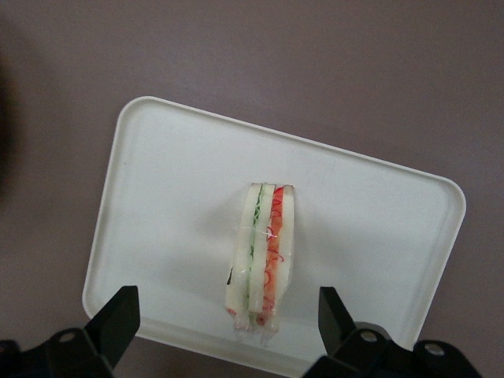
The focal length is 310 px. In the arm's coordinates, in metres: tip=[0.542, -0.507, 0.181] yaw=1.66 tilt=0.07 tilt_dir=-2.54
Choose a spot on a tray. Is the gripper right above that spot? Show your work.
Tray: at (370, 213)
Going straight down, the gripper lands at: (246, 228)
Gap right in the picture ≈ 0.134 m
Gap up in the picture ≈ 0.010 m
Picture right, in the arm's axes = (cos(yaw), sin(yaw)) = (cos(1.66), sin(1.66)) = (-0.089, 0.996)
Picture up, in the arm's axes = (-sin(yaw), cos(yaw)) = (-0.996, -0.089)
Move = gap right × picture right + gap up × picture up = 0.134 × (-0.089, 0.996) + 0.010 × (-0.996, -0.089) = (-0.022, 0.133) m
Goal = tip + move = (0.542, -0.507) + (-0.022, 0.133) = (0.520, -0.374) m
Length of the move = √((-0.022)² + 0.133²) = 0.135 m
Lined up (within 0.02 m)? 0.135 ≥ 0.02, so no
